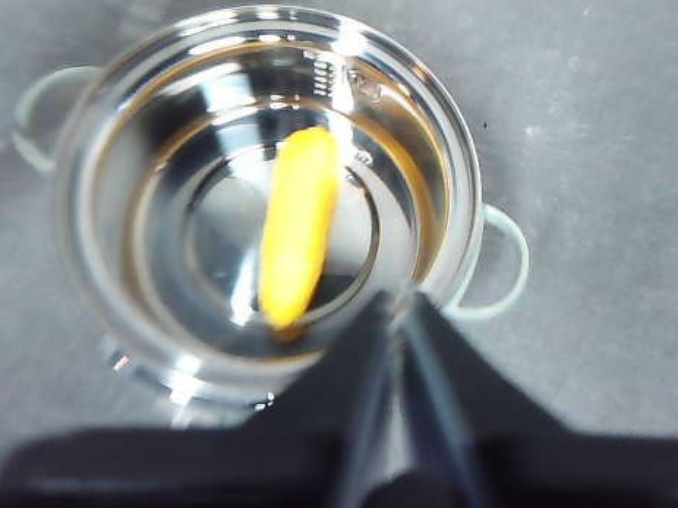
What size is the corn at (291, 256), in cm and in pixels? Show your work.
Real size ≈ 14.2 cm
Endpoints: (279, 329), (315, 127)
Size in pixels = √((315 - 279)² + (329 - 127)²) = 205 px
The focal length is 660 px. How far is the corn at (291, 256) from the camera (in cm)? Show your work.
Depth = focal length · real size / size in pixels = 660 · 14.2 / 205 = 45.7 cm
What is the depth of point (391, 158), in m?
0.475
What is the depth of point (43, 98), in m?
0.522
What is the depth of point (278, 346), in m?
0.444
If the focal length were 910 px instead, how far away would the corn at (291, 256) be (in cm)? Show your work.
Depth = focal length · real size / size in pixels = 910 · 14.2 / 205 = 63.0 cm
